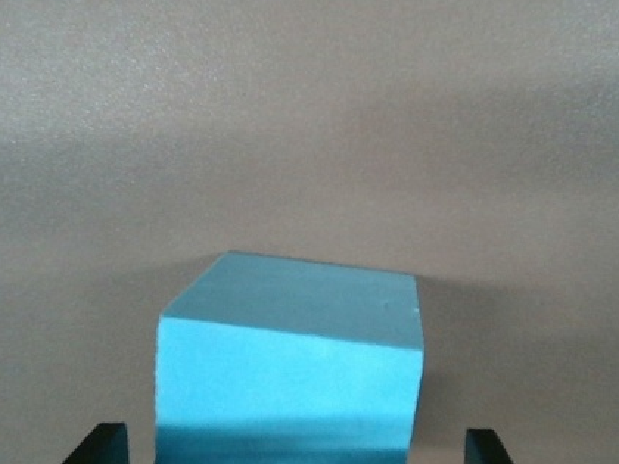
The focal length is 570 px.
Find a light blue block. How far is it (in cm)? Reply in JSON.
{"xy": [291, 360], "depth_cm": 12.8}
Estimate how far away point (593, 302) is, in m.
0.177
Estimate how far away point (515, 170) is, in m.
0.170
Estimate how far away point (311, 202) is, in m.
0.178
